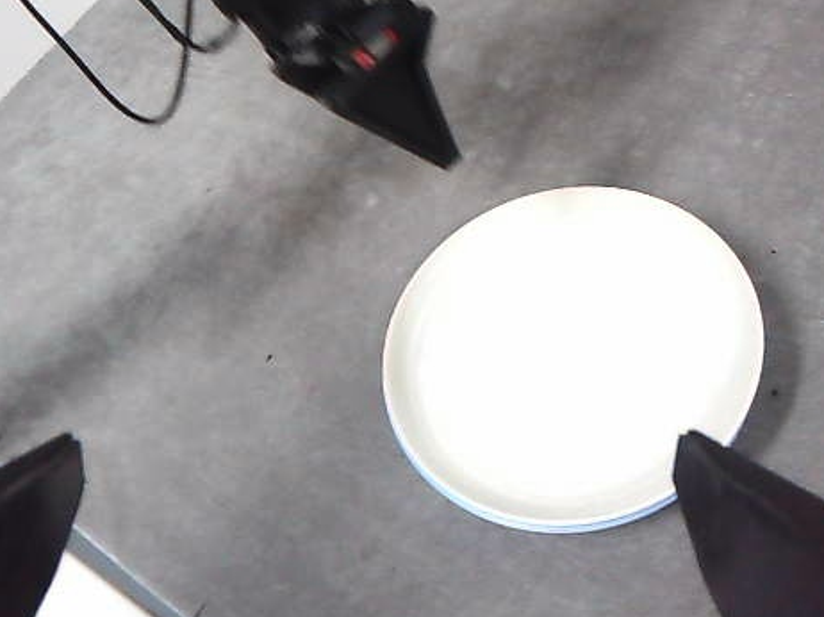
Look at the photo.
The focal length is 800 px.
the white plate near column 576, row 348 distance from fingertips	13.7 inches.
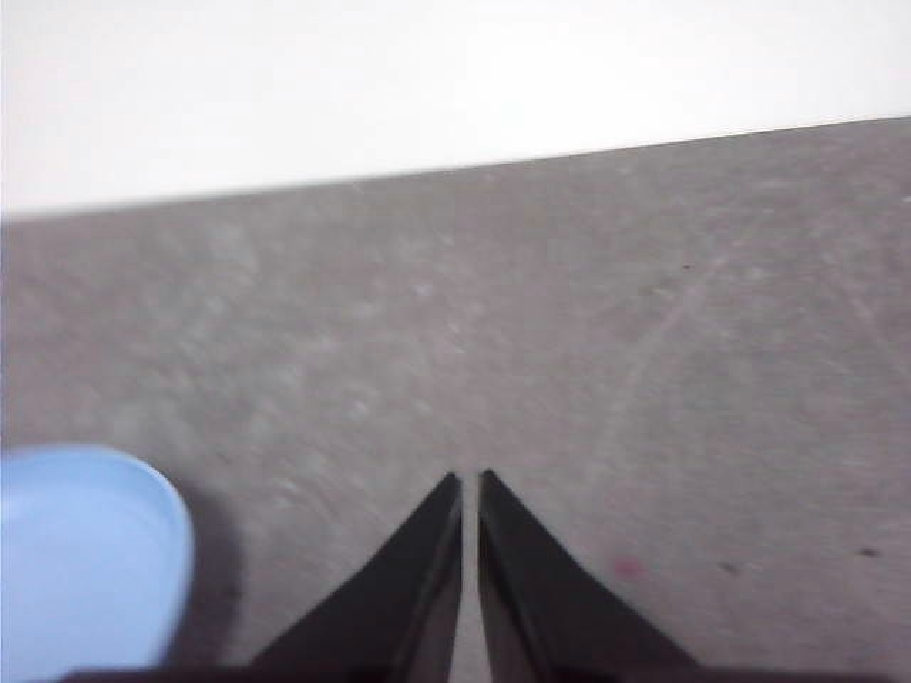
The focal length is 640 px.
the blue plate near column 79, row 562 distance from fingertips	9.5 inches.
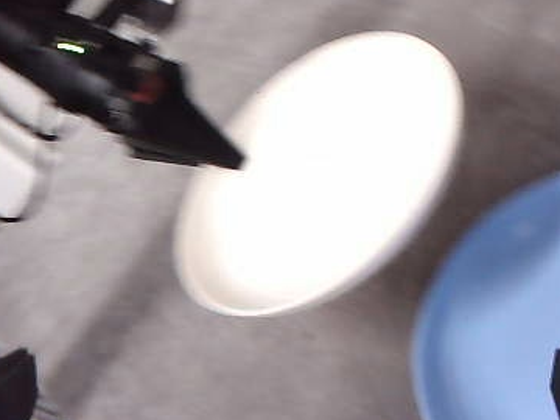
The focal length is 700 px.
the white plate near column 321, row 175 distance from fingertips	12.5 inches.
